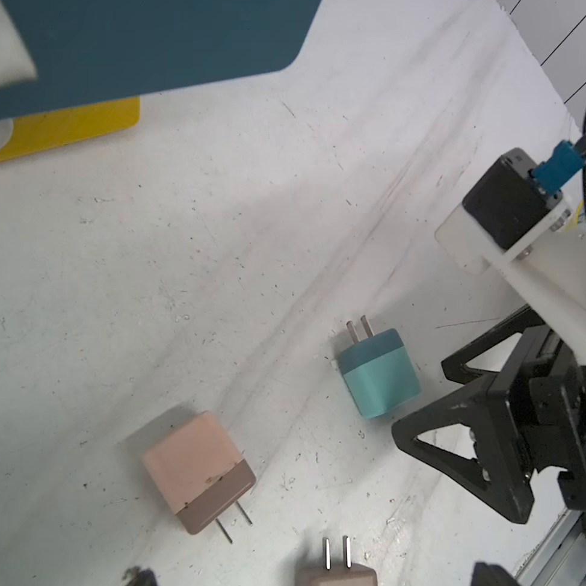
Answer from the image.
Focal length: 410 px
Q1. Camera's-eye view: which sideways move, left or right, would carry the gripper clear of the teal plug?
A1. Left

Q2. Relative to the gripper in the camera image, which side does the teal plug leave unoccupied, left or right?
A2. Left

